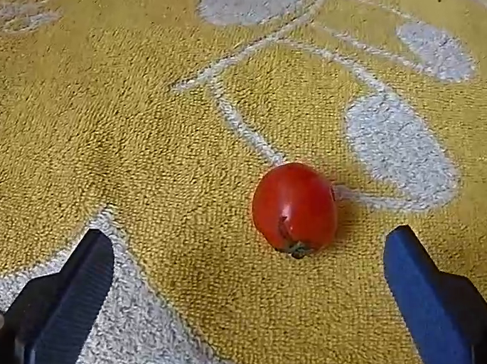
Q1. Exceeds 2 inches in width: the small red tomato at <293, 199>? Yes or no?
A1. no

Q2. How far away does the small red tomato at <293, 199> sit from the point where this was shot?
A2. That's 13.1 centimetres.

